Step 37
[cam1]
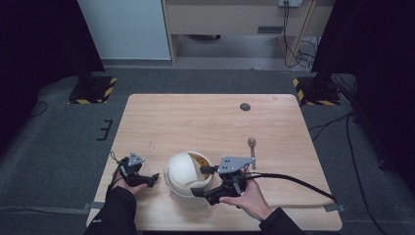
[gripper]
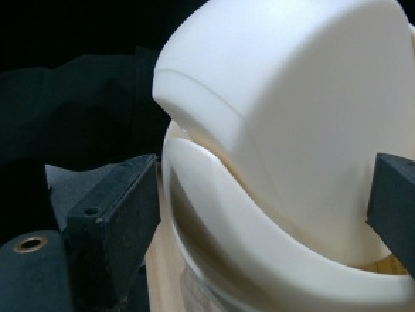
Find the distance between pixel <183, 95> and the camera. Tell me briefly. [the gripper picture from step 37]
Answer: That's 0.099 m.
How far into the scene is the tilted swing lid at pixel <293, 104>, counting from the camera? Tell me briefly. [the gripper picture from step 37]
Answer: Somewhere near 0.091 m.
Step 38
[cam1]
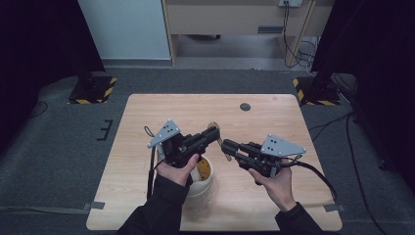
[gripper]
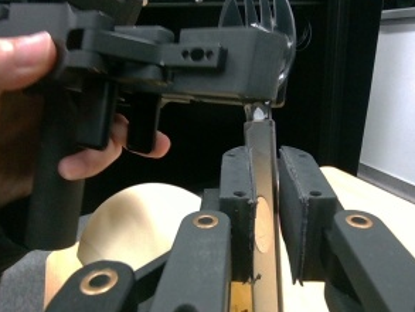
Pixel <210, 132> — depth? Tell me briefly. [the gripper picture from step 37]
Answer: Roughly 0.092 m from the viewpoint.
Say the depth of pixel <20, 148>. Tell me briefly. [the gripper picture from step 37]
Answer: Maybe 0.247 m.
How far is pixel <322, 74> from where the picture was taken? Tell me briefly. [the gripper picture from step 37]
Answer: The depth is 0.092 m.
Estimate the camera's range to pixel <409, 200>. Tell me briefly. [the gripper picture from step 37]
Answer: Pixel <409, 200> sits about 0.073 m away.
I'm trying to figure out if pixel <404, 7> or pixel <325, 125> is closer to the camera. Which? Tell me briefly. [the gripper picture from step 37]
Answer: It's pixel <325, 125>.
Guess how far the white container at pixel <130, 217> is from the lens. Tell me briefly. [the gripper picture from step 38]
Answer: Its depth is about 0.208 m.
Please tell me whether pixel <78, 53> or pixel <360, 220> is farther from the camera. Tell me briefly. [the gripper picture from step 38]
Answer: It would be pixel <78, 53>.
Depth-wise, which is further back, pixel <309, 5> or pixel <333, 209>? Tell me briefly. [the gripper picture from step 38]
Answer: Pixel <309, 5> sits farther back.
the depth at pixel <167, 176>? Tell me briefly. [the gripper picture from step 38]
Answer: 1.516 m or so.
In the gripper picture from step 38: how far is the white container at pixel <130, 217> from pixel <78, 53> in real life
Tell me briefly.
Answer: Around 0.119 m.
